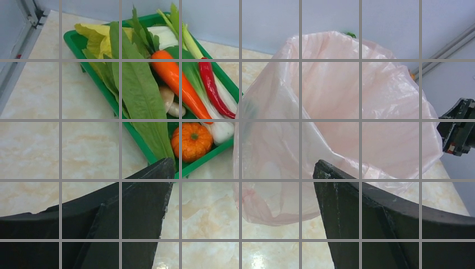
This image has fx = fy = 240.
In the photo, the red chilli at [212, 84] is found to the left of the gripper.
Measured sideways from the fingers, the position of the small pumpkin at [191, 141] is 0.092 meters left.
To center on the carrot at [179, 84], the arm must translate left.
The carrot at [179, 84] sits 0.455 meters from the camera.
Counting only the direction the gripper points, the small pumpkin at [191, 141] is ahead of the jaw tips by 0.197 meters.
